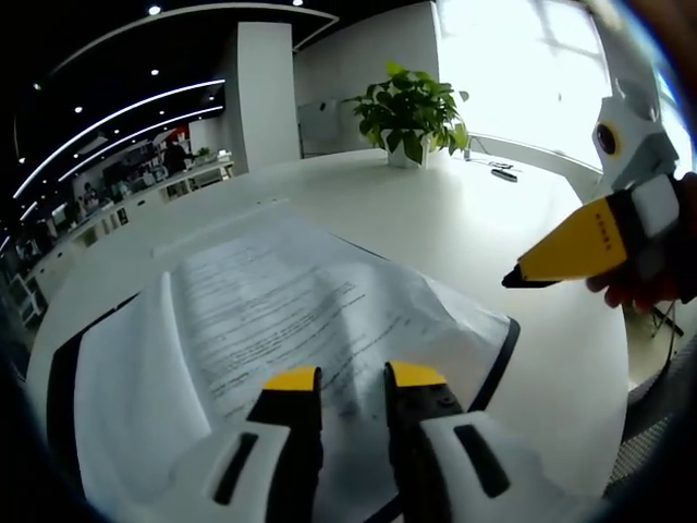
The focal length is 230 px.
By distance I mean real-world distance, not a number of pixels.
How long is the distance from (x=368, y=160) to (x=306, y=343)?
857 millimetres

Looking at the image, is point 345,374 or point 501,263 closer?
point 345,374

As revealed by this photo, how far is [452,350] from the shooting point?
0.397ft

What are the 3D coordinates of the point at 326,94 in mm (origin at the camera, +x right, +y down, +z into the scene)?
(-371, -2412, 2652)

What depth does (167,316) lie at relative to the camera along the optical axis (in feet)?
0.502

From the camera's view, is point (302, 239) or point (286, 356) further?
point (302, 239)

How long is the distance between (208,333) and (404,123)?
0.669 meters

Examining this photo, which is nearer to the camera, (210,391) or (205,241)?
(210,391)

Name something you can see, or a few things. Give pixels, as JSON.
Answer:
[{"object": "potted plant", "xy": [408, 109]}]

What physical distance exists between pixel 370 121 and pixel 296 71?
362.6 cm

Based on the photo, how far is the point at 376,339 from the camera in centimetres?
13.6

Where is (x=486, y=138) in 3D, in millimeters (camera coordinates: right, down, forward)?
(1236, -1131, 1626)

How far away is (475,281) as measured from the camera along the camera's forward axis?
191 mm

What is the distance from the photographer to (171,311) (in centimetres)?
15.9

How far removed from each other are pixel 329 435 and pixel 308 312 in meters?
0.090

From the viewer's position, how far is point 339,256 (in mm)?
228

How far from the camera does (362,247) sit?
0.254 m

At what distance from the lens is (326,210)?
36.5 centimetres
